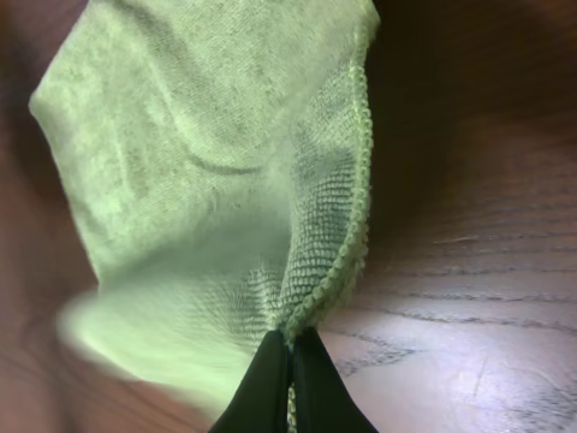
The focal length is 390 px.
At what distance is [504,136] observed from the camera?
0.135 metres

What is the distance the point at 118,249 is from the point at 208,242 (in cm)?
10.7

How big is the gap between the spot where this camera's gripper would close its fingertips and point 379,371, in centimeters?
10.2

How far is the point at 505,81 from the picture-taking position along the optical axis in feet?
0.433

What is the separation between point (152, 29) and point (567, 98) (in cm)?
20.7

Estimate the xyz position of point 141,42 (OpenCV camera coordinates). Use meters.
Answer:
(-0.087, -0.103, 0.228)

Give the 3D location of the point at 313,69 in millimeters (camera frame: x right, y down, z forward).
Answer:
(11, -63, 167)

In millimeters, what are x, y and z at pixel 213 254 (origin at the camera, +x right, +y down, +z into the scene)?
(-42, 21, 216)

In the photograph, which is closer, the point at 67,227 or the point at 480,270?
the point at 480,270

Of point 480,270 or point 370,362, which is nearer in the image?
point 480,270

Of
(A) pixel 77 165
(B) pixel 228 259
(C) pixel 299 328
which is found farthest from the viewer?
(A) pixel 77 165

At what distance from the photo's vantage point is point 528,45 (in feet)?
0.416

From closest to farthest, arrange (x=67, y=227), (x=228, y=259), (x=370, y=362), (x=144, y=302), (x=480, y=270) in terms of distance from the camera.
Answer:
(x=480, y=270), (x=370, y=362), (x=228, y=259), (x=144, y=302), (x=67, y=227)

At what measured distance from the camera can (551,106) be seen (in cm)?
12.6

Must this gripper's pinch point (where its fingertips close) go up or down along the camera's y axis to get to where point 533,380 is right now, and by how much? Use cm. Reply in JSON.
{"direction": "down", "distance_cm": 2.6}

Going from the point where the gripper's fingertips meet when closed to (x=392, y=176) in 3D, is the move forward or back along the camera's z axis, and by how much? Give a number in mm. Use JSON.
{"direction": "forward", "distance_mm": 66}

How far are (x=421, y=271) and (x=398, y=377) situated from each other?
52mm

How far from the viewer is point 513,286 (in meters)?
0.141

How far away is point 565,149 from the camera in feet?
0.413

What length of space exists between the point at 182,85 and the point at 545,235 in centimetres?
18.6

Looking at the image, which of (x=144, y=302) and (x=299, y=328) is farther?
(x=144, y=302)

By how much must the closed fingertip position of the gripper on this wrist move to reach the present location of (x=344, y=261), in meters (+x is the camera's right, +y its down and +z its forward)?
(0.017, -0.022, 0.013)

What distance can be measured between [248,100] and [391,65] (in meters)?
0.072

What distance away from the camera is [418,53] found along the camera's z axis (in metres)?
0.147

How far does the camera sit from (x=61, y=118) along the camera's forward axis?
0.990 ft

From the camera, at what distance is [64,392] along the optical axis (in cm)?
41.2

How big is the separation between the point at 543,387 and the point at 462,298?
40 mm
